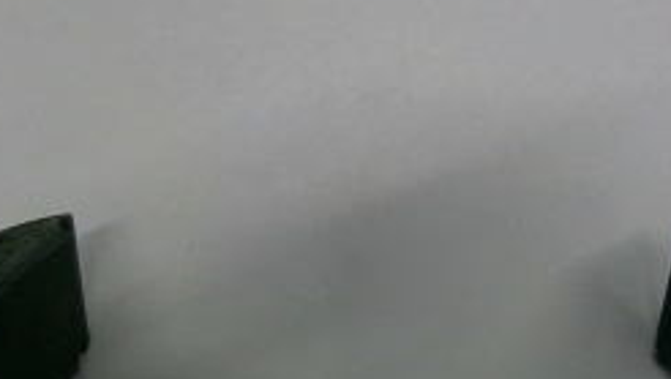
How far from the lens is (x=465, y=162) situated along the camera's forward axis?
11.4 cm

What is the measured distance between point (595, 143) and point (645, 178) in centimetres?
1.1

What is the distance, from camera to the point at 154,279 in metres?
0.10

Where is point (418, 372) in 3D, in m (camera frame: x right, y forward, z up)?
(0.014, 0.099, -0.030)

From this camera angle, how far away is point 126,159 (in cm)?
11.5

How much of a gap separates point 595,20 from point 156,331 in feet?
0.36

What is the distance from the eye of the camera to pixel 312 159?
11.5cm

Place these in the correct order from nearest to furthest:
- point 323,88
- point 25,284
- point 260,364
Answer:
point 25,284 < point 260,364 < point 323,88

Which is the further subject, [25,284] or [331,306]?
[331,306]

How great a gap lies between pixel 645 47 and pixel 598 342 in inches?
2.53

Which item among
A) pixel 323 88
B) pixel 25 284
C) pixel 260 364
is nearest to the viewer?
pixel 25 284

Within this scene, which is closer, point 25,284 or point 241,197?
point 25,284

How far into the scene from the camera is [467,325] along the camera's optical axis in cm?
10.2

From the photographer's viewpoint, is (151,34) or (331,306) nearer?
(331,306)

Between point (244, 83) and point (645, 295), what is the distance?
0.281ft

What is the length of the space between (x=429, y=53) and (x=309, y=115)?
29mm

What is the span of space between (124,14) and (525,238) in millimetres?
97

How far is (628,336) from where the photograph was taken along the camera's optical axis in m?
0.10

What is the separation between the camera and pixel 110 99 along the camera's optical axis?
121mm

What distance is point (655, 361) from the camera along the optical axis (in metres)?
0.10

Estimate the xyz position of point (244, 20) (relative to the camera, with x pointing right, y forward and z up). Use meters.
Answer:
(-0.020, 0.129, 0.037)

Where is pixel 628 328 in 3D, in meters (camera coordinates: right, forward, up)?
(0.050, 0.102, -0.024)

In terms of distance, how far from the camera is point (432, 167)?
114 mm
